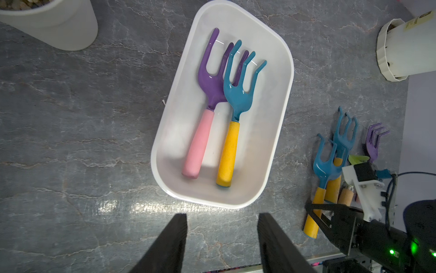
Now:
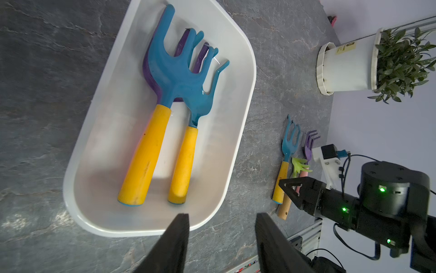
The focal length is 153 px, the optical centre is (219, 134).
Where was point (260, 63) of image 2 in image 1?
[300, 56]
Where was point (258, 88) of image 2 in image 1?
[299, 81]
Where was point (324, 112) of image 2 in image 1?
[395, 102]
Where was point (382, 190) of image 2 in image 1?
moved
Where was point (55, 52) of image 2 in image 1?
[143, 70]
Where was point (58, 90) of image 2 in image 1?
[144, 94]
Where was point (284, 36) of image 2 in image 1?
[327, 25]
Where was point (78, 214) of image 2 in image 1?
[157, 171]
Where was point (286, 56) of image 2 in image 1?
[332, 45]
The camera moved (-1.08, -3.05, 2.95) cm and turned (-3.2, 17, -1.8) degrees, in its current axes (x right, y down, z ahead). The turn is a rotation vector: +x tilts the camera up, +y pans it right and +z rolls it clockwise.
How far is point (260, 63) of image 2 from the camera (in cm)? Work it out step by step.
In image 1: (300, 56)
Lens distortion: small, but non-square pixels can throw off triangulation
Depth by eye ≈ 33.1 cm
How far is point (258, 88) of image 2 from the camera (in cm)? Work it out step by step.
In image 1: (299, 81)
Lens distortion: small
With the camera's turn undone = (299, 81) rotated by (3.2, -17, 1.8) degrees = (250, 79)
Disparity in y = 79 − 88 = -9 px, too small to triangulate
Depth by eye ≈ 33.2 cm
